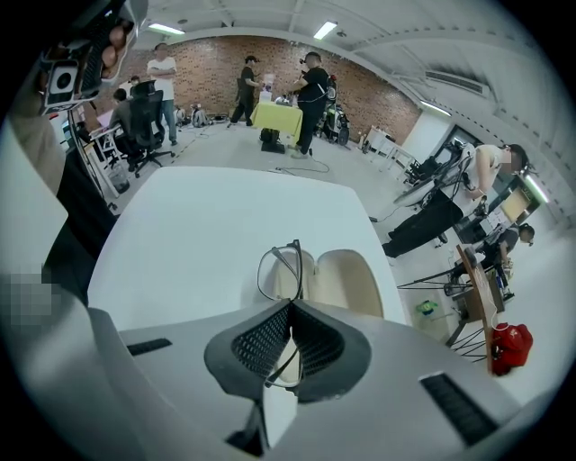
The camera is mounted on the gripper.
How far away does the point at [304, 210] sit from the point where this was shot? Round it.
About 30 centimeters from the camera.
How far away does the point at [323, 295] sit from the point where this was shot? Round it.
About 19 centimeters from the camera.
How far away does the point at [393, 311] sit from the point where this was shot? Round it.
About 21 centimeters from the camera.
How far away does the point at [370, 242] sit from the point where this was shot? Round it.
About 30 centimeters from the camera.
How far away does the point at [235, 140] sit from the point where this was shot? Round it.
About 216 centimeters from the camera.
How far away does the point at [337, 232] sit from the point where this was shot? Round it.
About 29 centimeters from the camera.
